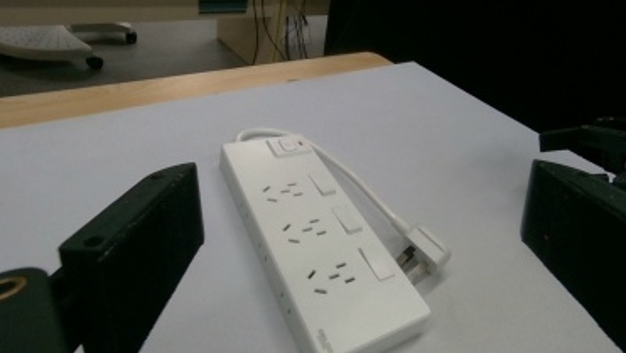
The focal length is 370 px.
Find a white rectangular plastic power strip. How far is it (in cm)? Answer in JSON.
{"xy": [355, 309], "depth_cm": 23.5}
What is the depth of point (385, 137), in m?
0.458
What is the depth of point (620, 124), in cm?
39.1
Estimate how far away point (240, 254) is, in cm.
28.1
